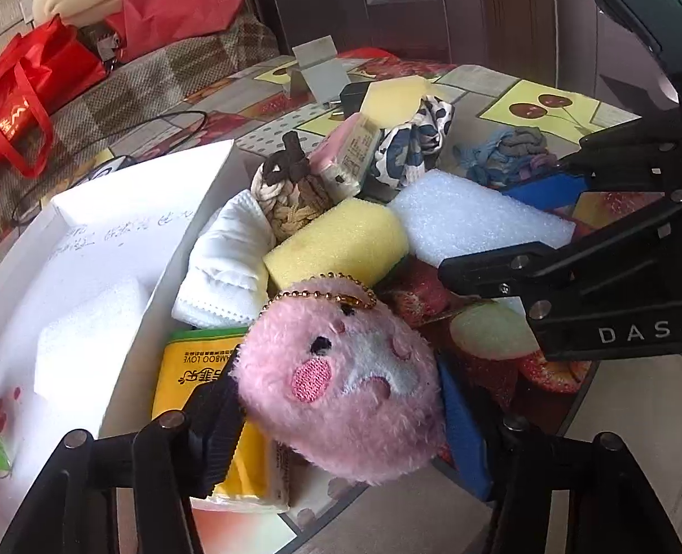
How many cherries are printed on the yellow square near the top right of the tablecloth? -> There are two cherries printed on it.
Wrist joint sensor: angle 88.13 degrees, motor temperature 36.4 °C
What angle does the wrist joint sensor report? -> 88.13 degrees
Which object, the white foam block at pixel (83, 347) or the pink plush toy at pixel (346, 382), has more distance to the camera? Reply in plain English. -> Of the white foam block at pixel (83, 347) and the pink plush toy at pixel (346, 382), the one with the larger depth is the white foam block.
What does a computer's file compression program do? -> It makes files take up less storage space by encoding their data more efficiently.
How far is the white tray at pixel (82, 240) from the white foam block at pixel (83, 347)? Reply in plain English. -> The distance from the white tray at pixel (82, 240) to the white foam block at pixel (83, 347) is 0.175 metres.
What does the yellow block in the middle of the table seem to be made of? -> Soft sponge foam
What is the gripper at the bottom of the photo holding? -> It is holding a fluffy pink plush toy with a bead chain.
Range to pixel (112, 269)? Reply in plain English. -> The photo places pixel (112, 269) at a depth of 0.223 metres.
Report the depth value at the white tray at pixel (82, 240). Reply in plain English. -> The camera depth at the white tray at pixel (82, 240) is 0.268 metres.
